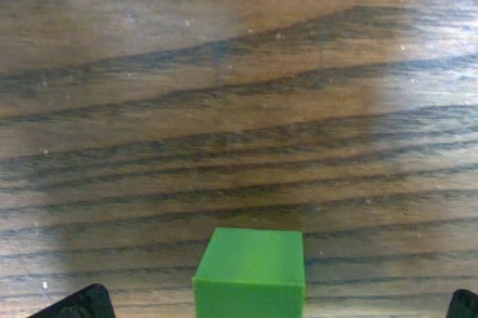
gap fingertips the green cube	0.020 m
